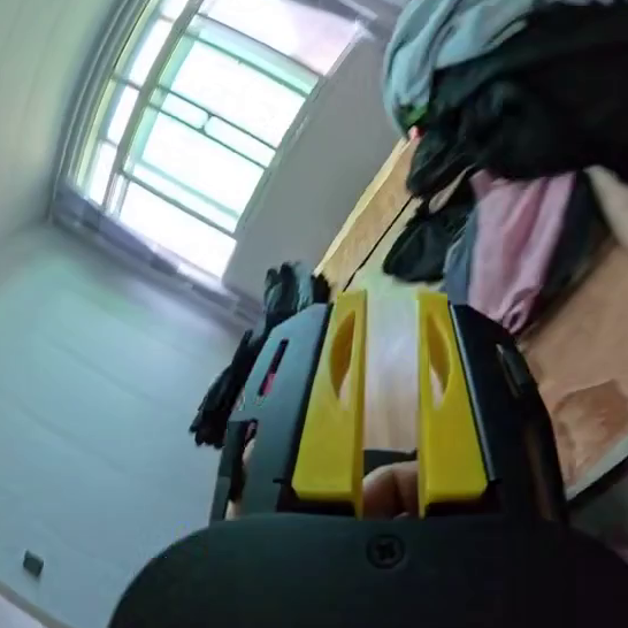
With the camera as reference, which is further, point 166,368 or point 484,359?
point 166,368

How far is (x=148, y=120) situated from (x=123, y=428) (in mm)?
2248

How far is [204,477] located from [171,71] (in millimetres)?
2820

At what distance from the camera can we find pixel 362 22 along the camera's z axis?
63.16 inches

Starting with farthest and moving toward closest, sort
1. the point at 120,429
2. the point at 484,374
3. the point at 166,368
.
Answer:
the point at 166,368 > the point at 120,429 > the point at 484,374

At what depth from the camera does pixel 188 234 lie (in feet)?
8.59

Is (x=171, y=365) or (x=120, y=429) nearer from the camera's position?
(x=120, y=429)

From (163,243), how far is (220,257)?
1.829 ft

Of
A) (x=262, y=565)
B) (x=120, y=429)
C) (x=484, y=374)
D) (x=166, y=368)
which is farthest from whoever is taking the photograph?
(x=166, y=368)

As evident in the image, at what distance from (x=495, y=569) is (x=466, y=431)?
0.03 m

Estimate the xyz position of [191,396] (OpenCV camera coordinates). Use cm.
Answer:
(-82.5, 52.9, 206.9)

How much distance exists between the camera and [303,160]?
215.4cm

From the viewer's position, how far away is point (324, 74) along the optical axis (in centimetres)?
189.4

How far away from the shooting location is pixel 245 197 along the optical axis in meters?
2.41

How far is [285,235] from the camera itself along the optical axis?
242.0 cm

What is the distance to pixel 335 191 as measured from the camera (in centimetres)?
220.7

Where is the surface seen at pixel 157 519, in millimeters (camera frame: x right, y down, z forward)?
(-866, 1024, 1409)

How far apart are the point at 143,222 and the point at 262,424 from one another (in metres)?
3.10

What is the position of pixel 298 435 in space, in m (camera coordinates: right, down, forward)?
(-0.004, 0.028, 0.073)

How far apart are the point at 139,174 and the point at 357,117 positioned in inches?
73.14

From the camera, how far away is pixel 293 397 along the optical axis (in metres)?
0.08

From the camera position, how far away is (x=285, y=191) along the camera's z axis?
2276 mm

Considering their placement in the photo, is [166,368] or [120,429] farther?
[166,368]
